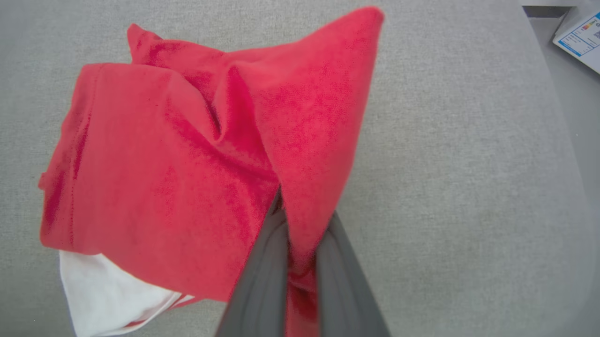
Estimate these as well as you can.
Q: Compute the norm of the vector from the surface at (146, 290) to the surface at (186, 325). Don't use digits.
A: Four centimetres
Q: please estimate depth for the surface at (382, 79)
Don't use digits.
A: Nineteen centimetres
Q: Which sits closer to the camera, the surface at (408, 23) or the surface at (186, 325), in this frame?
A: The surface at (186, 325)
